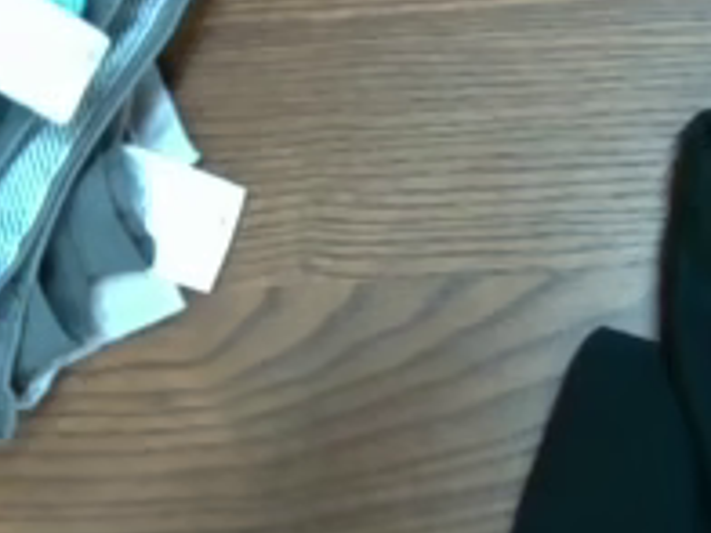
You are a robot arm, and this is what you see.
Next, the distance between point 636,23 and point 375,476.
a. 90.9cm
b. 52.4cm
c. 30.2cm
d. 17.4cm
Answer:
d
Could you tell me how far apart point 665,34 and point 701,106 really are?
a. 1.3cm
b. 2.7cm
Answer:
b
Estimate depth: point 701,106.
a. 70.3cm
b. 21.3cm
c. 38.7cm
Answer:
c
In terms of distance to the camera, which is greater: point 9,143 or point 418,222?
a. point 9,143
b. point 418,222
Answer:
b
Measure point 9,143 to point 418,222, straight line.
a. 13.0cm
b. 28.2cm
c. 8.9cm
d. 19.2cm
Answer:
a
